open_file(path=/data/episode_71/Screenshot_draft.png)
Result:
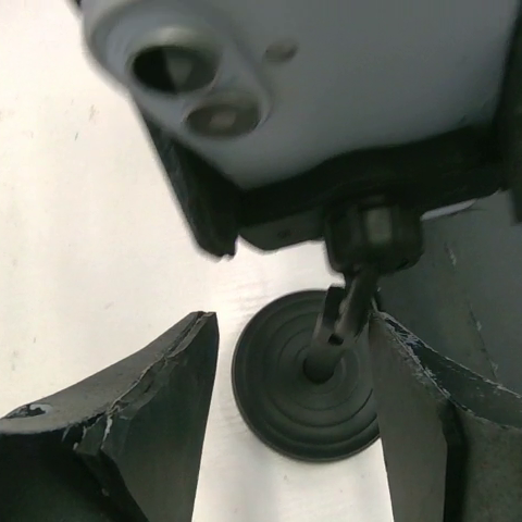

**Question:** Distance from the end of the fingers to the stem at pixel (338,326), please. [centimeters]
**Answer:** 1.8 cm

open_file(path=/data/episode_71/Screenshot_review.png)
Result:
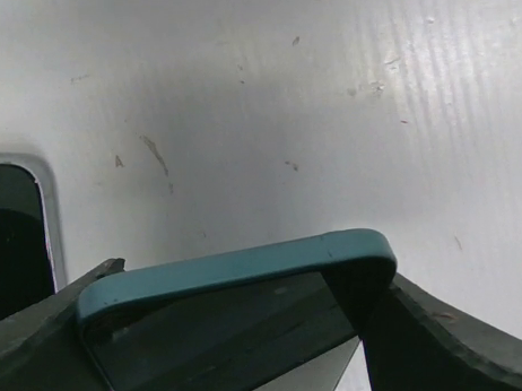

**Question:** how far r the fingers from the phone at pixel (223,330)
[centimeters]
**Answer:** 3.6 cm

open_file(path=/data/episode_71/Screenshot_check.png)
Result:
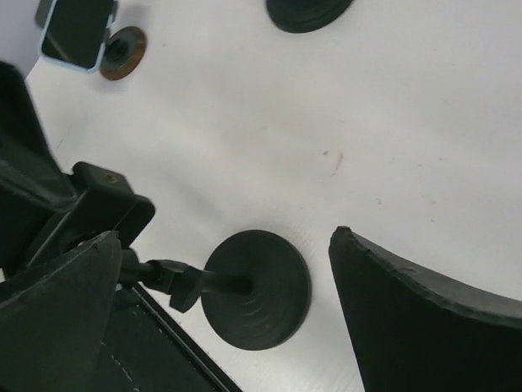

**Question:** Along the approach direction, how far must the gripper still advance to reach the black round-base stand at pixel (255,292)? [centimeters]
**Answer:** 6.4 cm

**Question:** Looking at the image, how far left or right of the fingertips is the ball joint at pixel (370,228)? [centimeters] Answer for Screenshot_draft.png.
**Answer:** right 2.1 cm

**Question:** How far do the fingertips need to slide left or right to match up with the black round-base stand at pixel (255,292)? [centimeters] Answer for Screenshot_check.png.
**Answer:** right 2.6 cm

